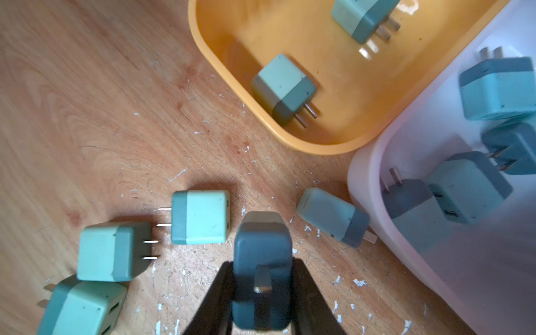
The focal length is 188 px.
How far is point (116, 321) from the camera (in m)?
0.17
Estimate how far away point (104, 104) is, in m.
0.19
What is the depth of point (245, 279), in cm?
7.6
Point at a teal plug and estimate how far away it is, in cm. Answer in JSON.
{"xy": [262, 247], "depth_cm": 7.7}
